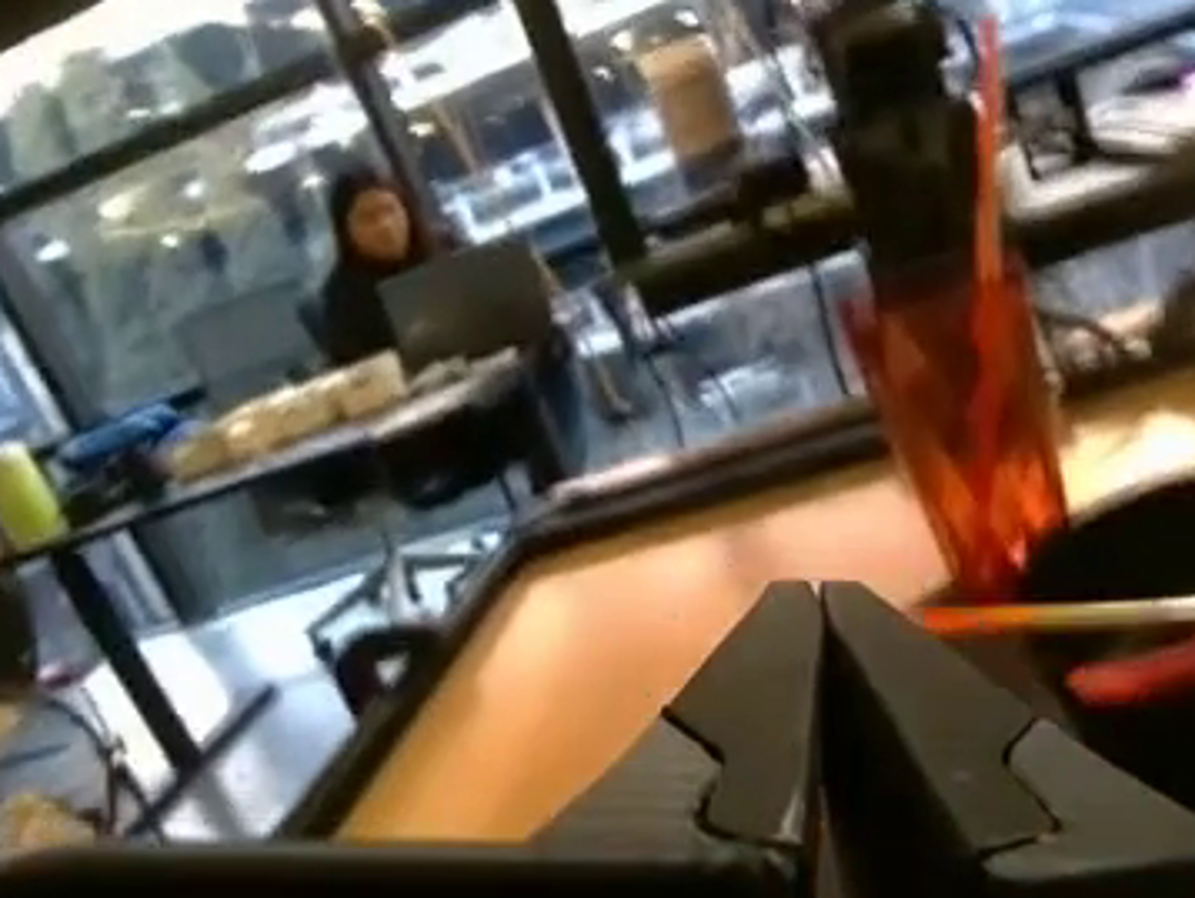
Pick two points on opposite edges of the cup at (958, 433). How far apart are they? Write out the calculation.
True span ≈ 7.8 cm
Edge pixels: (892, 448), (1052, 413)
Apparent span = sqrt((1052 - 892)^2 + (448 - 413)^2) = 164 px
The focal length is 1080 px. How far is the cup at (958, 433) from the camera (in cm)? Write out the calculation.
Depth = focal length * true span / apparent span = 1080 * 7.8 / 164 = 51.4 cm
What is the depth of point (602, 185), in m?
1.189
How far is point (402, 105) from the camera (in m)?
3.392
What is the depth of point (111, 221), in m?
3.562
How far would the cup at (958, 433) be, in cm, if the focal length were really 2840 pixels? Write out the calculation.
Depth = focal length * true span / apparent span = 2840 * 7.8 / 164 = 135.1 cm
